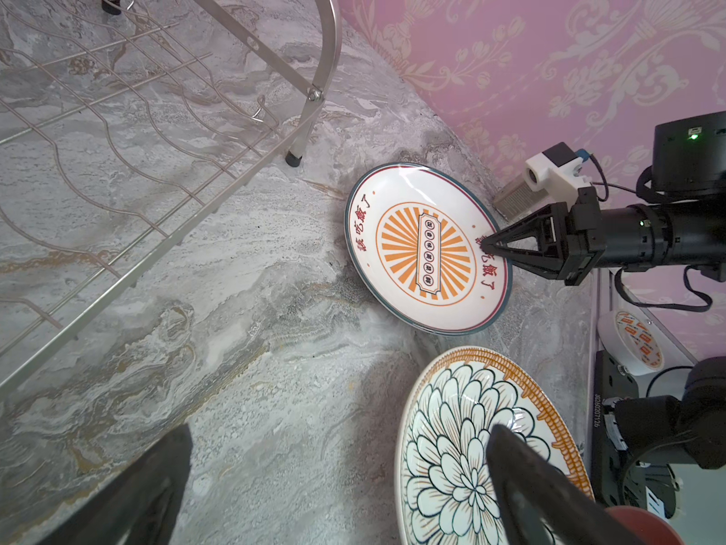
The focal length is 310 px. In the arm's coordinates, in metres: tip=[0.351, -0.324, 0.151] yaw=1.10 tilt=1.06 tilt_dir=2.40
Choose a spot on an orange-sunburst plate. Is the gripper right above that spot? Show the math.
Orange-sunburst plate: pixel (425, 250)
Spot straight below the gripper: (246, 454)
Offset right in the image ≈ 0.178 m
Offset up in the image ≈ 0.194 m
Image right, in the arm's axes = (cos(yaw), sin(yaw)) = (cos(1.10), sin(1.10)) = (0.454, 0.891)
Image up, in the arm's axes = (-sin(yaw), cos(yaw)) = (-0.891, 0.454)
Move = offset right × image right + offset up × image up = 0.178 × (0.454, 0.891) + 0.194 × (-0.891, 0.454) = (-0.092, 0.247) m
Target = tip + move = (0.351, -0.324) + (-0.092, 0.247) = (0.259, -0.077) m
Length of the move = √((-0.092)² + 0.247²) = 0.264 m
Lined up (within 0.02 m)? 0.264 ≥ 0.02, so no
